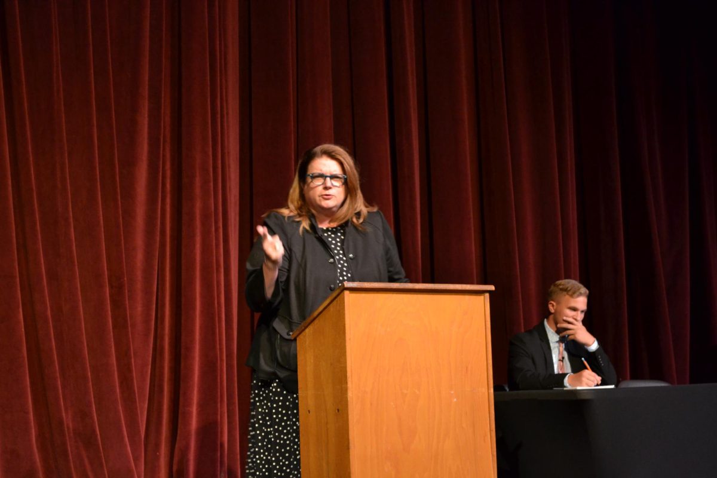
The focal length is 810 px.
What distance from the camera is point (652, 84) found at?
15.9ft

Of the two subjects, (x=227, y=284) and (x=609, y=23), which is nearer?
(x=227, y=284)

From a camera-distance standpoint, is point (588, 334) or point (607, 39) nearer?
point (588, 334)

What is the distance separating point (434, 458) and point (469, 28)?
313 centimetres

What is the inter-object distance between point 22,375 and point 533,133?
9.62 feet

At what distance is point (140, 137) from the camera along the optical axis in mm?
3584

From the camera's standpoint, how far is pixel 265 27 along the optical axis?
13.0ft

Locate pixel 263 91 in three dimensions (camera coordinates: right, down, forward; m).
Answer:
(-0.46, -0.71, 3.92)

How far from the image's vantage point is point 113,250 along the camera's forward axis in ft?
11.4

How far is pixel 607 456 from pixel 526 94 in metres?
2.52

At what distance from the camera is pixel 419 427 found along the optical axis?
1.86 meters

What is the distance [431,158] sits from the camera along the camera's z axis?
429 centimetres

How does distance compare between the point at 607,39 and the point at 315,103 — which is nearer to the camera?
the point at 315,103

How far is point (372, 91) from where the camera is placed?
4.10 metres

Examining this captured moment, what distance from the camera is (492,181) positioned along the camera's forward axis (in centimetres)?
441

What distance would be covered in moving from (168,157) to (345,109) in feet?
3.15

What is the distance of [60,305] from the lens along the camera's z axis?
3.33 metres

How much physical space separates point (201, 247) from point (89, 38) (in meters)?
1.02

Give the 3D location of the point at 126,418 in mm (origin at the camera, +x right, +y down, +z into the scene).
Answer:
(-976, 755, 3402)

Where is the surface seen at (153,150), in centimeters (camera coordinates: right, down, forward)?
(-92, -40, 364)

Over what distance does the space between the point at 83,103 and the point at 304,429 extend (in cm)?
195
